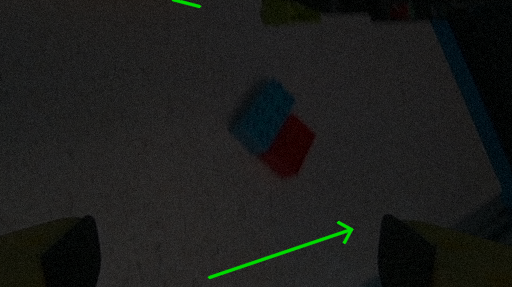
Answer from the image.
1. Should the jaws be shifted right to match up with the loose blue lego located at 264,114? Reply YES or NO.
YES
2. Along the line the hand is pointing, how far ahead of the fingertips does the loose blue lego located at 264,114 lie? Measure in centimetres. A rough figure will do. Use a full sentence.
Looking down the gripper's axis, the fingertips are behind the loose blue lego located at 264,114 by 26 cm.
